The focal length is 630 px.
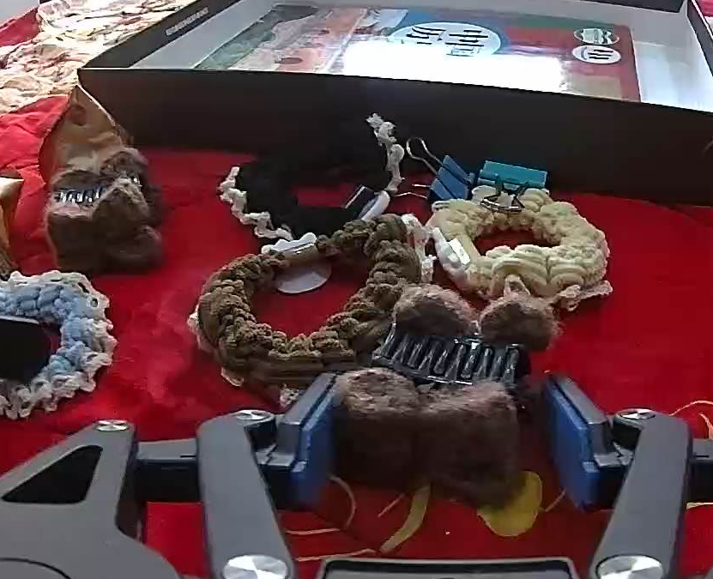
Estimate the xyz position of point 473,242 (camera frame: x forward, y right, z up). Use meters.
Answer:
(0.226, 0.042, 0.017)

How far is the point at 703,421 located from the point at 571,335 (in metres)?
0.049

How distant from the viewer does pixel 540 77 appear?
0.326 m

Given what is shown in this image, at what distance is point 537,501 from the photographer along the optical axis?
0.145m

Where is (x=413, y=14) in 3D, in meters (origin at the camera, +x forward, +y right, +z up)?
(0.418, 0.036, 0.192)

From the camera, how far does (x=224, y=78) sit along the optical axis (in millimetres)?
272

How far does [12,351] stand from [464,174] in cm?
18.2

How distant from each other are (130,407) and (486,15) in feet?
1.168

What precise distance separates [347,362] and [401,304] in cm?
2.3

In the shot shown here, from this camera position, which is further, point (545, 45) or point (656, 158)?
point (545, 45)

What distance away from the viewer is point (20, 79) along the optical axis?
0.422 m

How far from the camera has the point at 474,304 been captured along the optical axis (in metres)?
0.199

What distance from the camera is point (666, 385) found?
16.6cm

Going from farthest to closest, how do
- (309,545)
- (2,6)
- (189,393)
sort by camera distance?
(2,6)
(189,393)
(309,545)

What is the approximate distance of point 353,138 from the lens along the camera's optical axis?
9.87 inches

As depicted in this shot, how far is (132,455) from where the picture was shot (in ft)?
0.276

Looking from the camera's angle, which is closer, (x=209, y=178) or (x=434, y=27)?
(x=209, y=178)

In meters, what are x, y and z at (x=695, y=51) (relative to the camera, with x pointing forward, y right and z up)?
(0.318, 0.196, 0.138)

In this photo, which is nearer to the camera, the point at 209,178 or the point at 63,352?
the point at 63,352

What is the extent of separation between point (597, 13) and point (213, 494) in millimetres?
416

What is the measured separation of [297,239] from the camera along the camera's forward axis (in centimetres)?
22.2

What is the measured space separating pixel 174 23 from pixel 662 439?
14.89 inches

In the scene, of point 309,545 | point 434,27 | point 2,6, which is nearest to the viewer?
point 309,545
